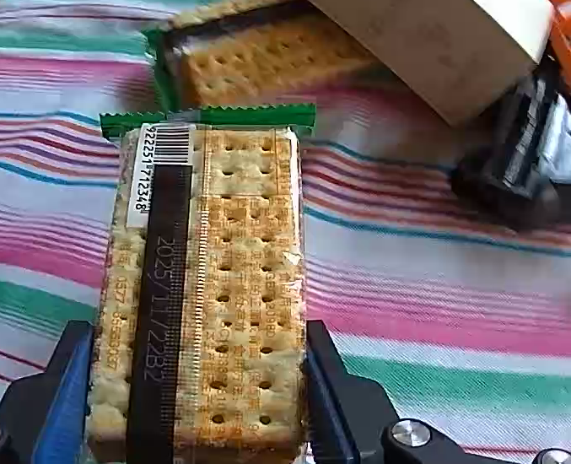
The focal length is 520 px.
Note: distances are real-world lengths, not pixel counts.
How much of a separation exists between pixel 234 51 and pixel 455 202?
0.102 m

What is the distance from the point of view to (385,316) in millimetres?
161

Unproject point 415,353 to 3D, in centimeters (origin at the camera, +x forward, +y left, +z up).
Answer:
(15.5, -4.1, -3.8)

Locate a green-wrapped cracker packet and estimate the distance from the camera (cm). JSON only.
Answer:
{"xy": [206, 278], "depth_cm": 11.1}

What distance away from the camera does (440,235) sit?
0.576ft

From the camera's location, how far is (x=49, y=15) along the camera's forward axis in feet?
0.783

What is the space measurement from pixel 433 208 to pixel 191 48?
11.0 centimetres

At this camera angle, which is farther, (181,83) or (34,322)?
(181,83)

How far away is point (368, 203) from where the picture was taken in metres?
0.182

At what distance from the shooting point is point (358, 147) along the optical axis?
0.194 meters

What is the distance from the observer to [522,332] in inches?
6.21

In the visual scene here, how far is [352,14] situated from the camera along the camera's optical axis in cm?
18.6

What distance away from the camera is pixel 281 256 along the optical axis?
11.6 centimetres

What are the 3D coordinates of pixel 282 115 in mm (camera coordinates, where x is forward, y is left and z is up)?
(142, 1, 32)

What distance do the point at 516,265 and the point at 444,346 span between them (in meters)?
0.041

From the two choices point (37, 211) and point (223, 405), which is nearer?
point (223, 405)

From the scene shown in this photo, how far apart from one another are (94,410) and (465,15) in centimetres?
16.2
